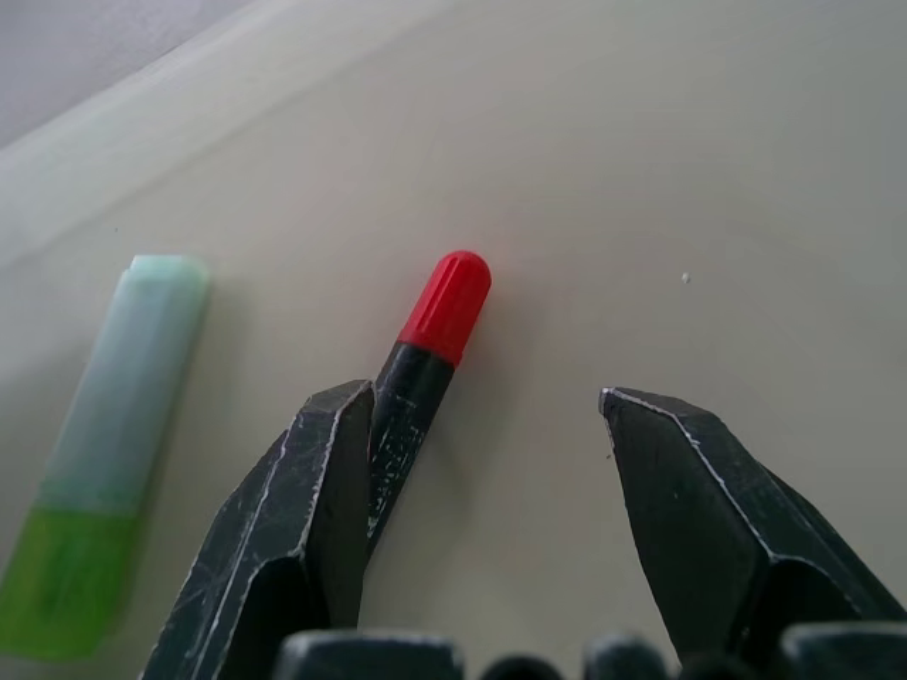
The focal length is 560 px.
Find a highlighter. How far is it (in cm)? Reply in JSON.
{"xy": [105, 446], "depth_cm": 13.3}
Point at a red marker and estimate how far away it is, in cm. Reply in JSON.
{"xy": [421, 383], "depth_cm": 13.2}
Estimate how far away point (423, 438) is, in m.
0.13
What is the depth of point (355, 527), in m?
0.08
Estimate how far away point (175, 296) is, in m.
0.14
